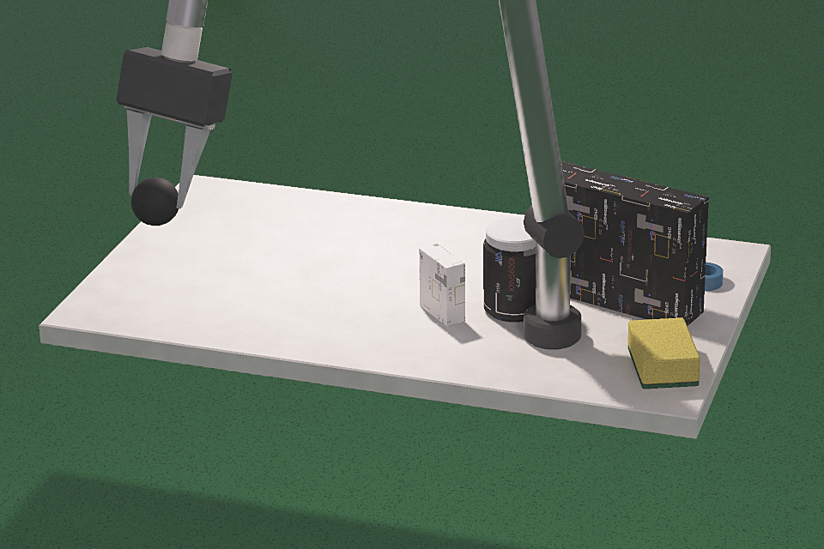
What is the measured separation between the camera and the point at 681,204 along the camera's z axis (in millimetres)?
2985

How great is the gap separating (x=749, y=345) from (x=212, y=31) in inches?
79.78

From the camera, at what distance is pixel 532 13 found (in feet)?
9.163

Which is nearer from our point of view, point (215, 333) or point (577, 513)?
point (215, 333)

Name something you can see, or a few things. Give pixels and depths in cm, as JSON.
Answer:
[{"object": "sponge", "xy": [663, 353], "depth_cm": 289.9}, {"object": "jar", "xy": [508, 270], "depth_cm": 302.6}]

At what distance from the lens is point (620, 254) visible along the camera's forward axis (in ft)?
10.000

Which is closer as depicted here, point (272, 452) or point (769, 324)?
point (272, 452)

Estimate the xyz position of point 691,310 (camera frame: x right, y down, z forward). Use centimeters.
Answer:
(36.2, 4.7, 304.5)

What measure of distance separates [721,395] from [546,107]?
1.455 meters

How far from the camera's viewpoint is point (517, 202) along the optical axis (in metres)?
4.932

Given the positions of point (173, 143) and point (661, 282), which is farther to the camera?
point (173, 143)

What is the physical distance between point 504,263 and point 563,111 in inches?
93.86

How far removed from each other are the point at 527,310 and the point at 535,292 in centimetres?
3.8

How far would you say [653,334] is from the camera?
294.3 centimetres

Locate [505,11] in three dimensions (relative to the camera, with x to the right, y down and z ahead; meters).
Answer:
(0.111, -0.313, 2.792)

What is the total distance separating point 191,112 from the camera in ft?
8.752

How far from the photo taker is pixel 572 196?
3.054 m

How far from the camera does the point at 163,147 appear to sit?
5220 mm
